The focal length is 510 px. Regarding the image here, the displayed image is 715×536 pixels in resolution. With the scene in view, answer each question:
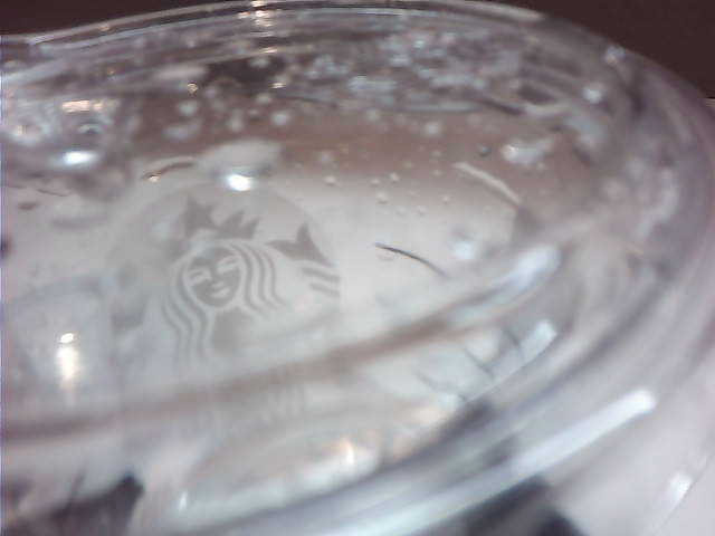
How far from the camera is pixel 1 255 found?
0.807 ft

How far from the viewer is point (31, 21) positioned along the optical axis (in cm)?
38.6
